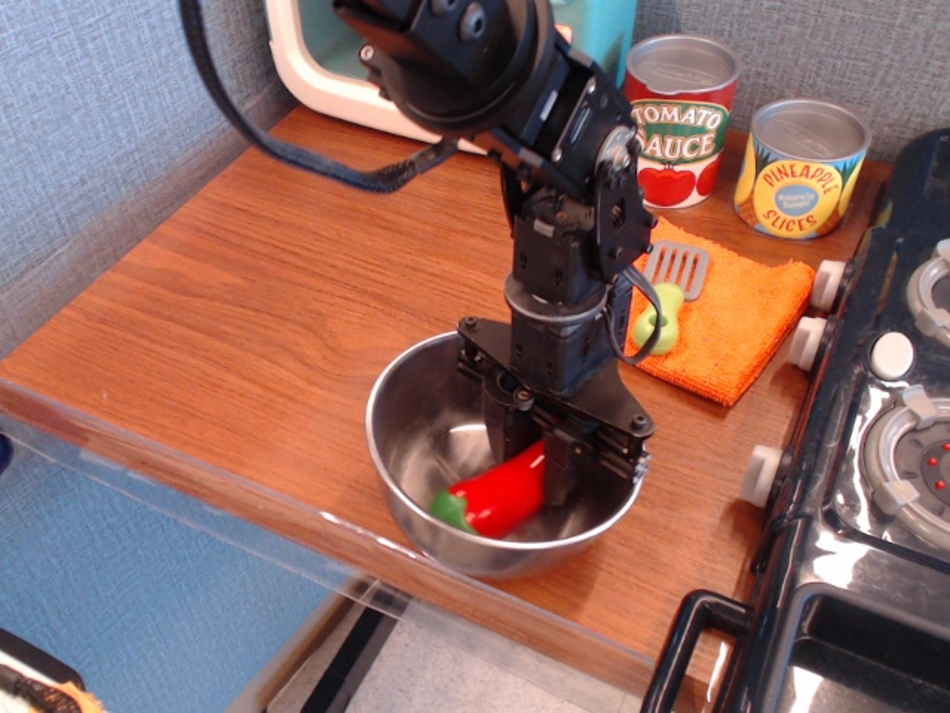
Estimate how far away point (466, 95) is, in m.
0.227
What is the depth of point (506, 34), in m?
0.224
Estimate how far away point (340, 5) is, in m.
0.209
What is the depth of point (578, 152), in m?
0.280
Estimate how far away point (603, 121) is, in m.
0.284
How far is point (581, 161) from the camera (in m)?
0.284
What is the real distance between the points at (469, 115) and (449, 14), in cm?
3.3
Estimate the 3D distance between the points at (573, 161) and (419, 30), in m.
0.093
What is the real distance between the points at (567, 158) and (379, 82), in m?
0.061
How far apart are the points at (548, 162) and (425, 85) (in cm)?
5.2
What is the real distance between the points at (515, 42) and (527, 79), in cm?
1.0
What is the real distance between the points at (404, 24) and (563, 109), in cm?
8.1
